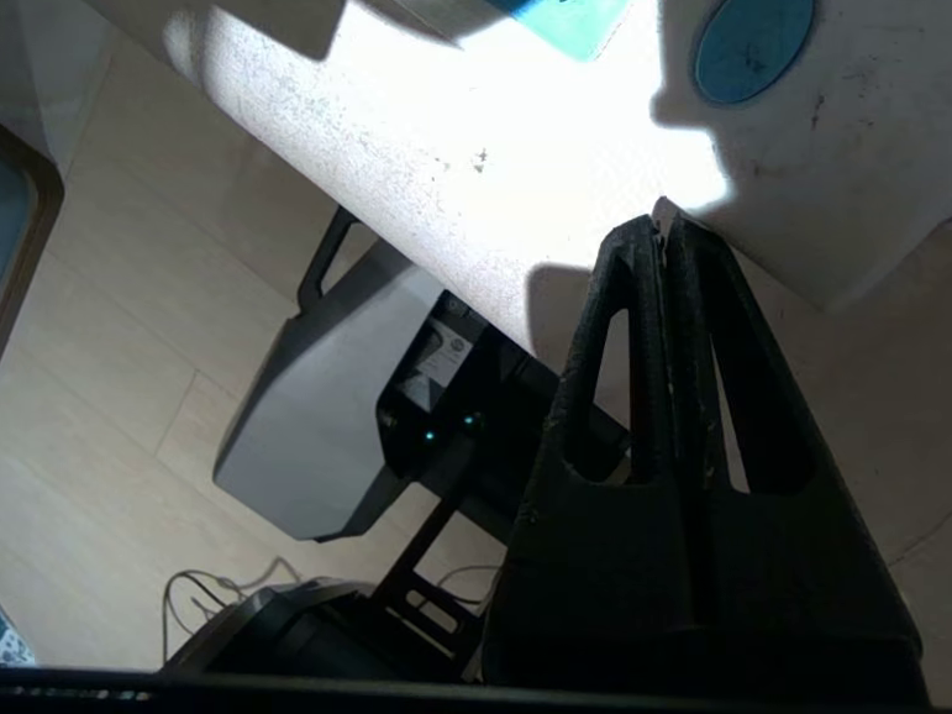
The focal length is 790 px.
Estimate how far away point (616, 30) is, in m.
0.119
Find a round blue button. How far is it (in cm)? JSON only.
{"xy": [755, 35], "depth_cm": 11.3}
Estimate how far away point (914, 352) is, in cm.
14.3
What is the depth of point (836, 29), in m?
0.110
